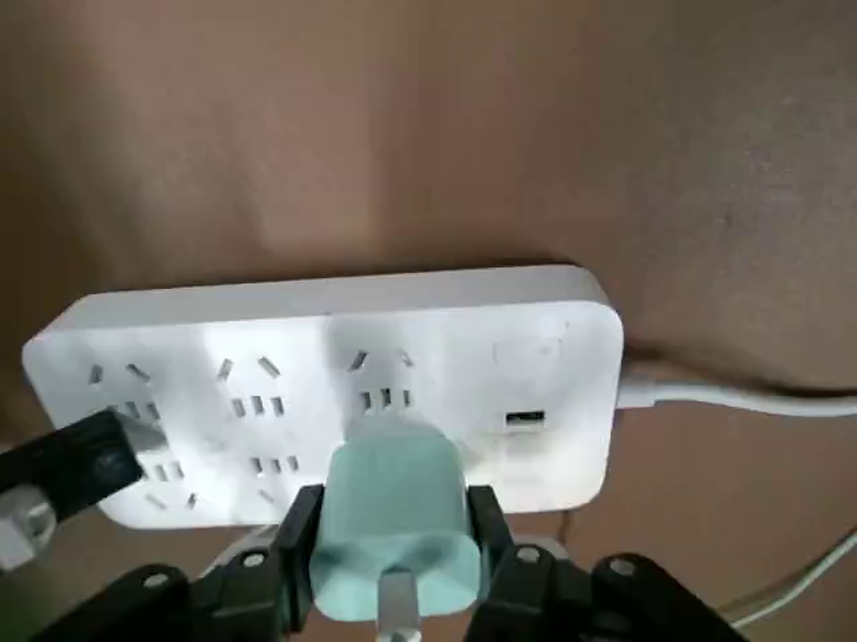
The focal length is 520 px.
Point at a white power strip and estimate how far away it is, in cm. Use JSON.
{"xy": [255, 377], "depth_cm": 15.9}
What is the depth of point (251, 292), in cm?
16.5
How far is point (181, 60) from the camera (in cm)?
14.0
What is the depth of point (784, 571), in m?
0.260
